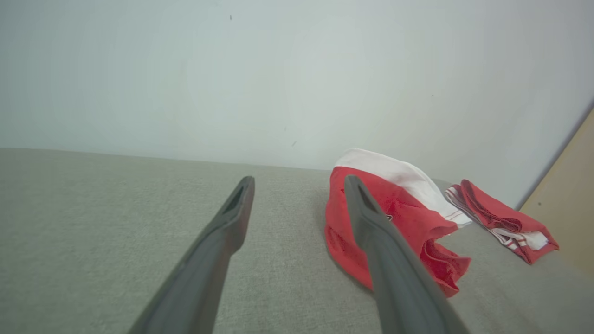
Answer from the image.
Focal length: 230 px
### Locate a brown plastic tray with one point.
The camera can't see the brown plastic tray from here.

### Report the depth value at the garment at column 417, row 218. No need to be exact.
~0.23 m

